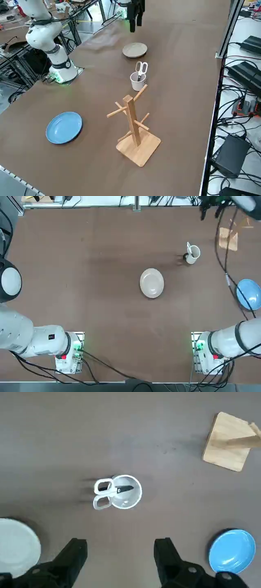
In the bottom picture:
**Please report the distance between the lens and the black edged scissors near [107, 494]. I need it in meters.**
About 0.402 m

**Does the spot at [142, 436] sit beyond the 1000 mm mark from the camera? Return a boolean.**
False

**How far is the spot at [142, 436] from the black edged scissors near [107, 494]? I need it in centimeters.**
About 22.1 cm

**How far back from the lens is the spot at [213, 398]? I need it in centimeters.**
About 49.7 cm

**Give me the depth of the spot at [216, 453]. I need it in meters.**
About 0.525 m

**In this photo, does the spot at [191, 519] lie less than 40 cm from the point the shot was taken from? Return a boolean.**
False

